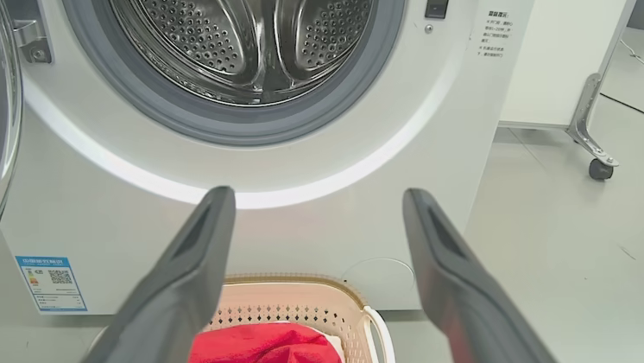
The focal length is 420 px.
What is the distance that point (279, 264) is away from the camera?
0.547 m

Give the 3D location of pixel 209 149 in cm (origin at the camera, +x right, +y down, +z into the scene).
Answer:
(-12.5, -3.6, 47.2)

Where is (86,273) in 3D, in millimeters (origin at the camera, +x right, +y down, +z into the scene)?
(-297, 117, 539)

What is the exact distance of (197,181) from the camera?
1.616ft

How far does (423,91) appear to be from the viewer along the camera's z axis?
446mm

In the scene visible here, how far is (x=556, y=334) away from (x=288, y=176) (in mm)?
488

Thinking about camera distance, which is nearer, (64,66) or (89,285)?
(64,66)

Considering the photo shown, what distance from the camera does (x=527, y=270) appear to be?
0.762 m

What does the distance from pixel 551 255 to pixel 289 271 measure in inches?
21.23

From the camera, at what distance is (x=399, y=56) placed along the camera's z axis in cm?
42.7

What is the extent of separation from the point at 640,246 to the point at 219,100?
87.5 cm

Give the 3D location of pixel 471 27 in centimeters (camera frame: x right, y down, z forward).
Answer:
(14.5, -14.9, 39.8)

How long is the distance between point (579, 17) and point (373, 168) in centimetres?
82.7

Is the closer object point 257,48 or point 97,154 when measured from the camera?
point 97,154

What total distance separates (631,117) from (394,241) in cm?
136.6

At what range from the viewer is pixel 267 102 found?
46.8 cm

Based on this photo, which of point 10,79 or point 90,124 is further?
point 90,124

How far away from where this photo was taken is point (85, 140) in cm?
45.5

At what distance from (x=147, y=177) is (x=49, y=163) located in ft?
0.327

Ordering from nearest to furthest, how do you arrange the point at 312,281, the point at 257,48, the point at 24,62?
the point at 24,62, the point at 312,281, the point at 257,48

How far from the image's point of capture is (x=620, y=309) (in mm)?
696

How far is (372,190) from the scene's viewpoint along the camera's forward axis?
493mm

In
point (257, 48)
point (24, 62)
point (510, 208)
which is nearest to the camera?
point (24, 62)
